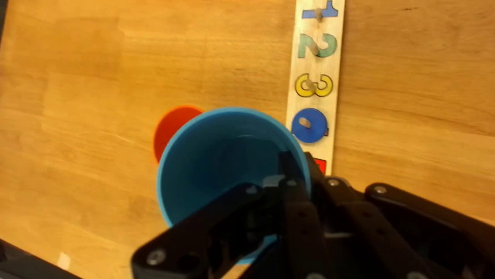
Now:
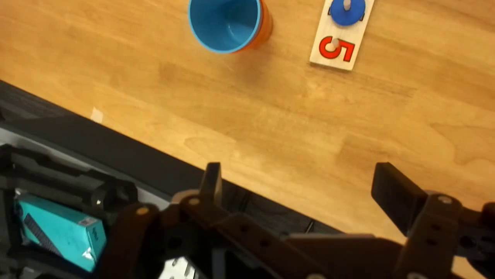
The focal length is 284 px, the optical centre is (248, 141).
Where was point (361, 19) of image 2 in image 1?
[326, 134]
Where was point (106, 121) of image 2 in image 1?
[73, 267]
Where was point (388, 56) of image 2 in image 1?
[366, 169]
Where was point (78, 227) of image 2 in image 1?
out of view
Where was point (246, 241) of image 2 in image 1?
on the gripper
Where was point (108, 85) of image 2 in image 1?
[78, 225]
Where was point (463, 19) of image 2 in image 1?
[436, 123]
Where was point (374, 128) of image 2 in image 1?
hidden
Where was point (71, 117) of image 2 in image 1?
hidden
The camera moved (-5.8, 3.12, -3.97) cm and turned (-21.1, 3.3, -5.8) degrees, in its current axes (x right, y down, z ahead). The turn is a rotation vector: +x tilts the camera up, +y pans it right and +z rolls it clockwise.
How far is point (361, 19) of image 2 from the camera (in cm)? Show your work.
Match in image 1: (326, 134)
Lens distortion: small
Corrected for the turn = (326, 134) rotated by (21.1, -3.3, 5.8) degrees = (320, 32)
Disparity in x = 320 - 361 = -41 px
Pixels from centre = 320 - 248 = 72 px
Depth = (focal length * move right - pixels from centre * move ahead) / disparity = (284 * (-5.8) - 72 * (-3.97)) / (-41) = (-1647.2 - (-285.84)) / (-41) = -1361.36 / (-41) = 33.2 cm
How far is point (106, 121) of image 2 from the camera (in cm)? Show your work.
Match in image 1: (73, 267)
Lens distortion: small
Corrected for the turn = (73, 267) rotated by (21.1, -3.3, 5.8) degrees = (58, 140)
Disparity in x = 58 - 106 = -48 px
Pixels from centre = 58 - 248 = -190 px
Depth = (focal length * move right - pixels from centre * move ahead) / disparity = (284 * (-5.8) - (-190) * (-3.97)) / (-48) = (-1647.2 - 754.3) / (-48) = -2401.5 / (-48) = 50.0 cm
